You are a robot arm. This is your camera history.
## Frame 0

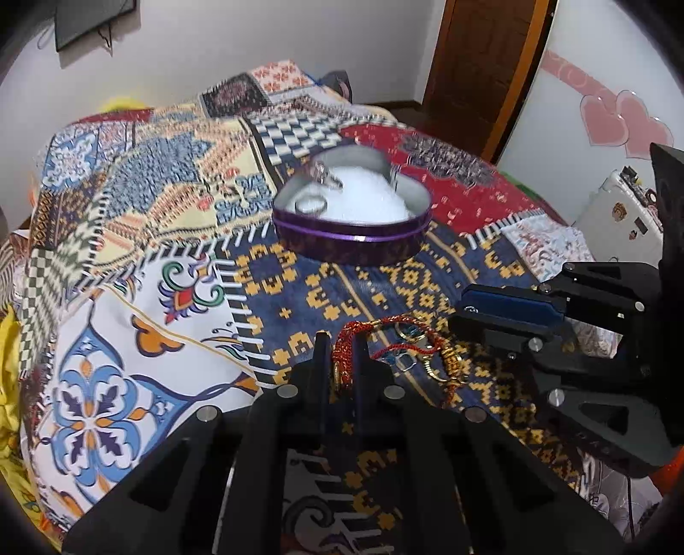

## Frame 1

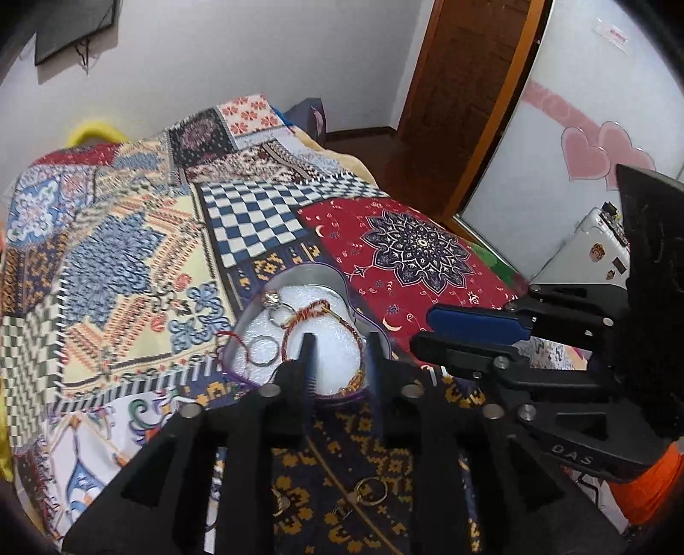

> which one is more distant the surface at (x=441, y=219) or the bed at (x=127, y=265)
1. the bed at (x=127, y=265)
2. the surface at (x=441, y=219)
2.
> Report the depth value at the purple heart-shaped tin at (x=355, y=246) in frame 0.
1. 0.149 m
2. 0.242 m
1.
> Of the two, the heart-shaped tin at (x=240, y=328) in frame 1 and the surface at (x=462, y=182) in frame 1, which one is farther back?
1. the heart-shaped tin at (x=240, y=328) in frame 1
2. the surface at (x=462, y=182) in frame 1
2.
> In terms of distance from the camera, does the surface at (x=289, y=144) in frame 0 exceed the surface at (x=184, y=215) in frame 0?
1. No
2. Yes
2.
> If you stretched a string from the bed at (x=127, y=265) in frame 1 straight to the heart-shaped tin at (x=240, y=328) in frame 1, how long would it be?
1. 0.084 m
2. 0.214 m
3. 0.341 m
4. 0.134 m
4.
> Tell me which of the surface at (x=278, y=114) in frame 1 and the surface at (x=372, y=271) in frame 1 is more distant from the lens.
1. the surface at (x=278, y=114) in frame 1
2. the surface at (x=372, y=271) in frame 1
1.
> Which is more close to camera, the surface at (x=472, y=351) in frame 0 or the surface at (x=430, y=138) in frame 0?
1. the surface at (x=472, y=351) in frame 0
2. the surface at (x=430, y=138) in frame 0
1.
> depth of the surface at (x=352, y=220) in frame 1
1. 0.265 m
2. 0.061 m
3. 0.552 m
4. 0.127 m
1.
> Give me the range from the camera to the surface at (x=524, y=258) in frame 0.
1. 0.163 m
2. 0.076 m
1.
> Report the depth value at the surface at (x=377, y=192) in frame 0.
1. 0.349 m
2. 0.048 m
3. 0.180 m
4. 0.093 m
3.
